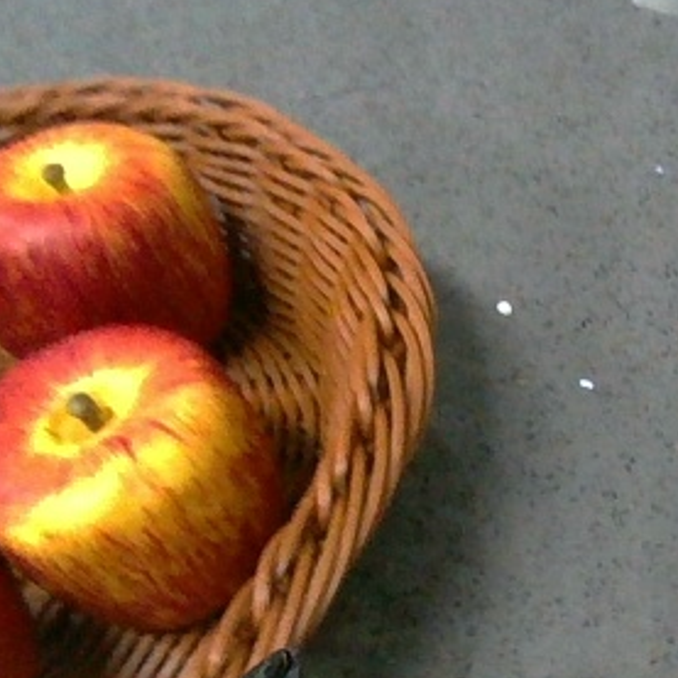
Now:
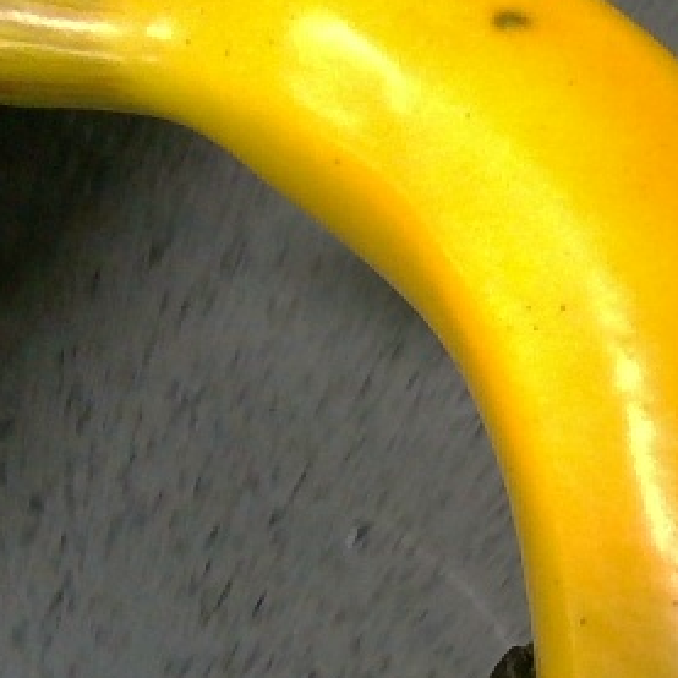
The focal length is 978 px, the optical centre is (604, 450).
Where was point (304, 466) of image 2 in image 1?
out of view
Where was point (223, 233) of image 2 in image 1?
[505, 663]
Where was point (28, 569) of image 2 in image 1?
out of view
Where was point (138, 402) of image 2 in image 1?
out of view
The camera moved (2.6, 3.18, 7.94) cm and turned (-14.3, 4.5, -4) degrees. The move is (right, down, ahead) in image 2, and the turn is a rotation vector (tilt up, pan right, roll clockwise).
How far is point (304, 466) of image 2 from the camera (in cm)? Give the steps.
Match in image 1: out of view, so can't triangulate
Estimated depth ≈ 17.9 cm
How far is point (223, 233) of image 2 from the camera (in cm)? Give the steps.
Match in image 1: (505, 663)
Lens distortion: small
Corrected for the turn = (505, 663) rotated by (14.3, -4.5, 4) degrees = (423, 407)
Parallax in x = 423 − 223 = 200 px
Pixels from centre = 423 − 604 = -181 px
Depth = (focal length × move right − pixels from centre × move ahead) ÷ parallax = (978 × 2.6 − (-181) × 7.94) ÷ 200 = (2542.8 − (-1437.14)) ÷ 200 = 3979.94 ÷ 200 = 19.9 cm
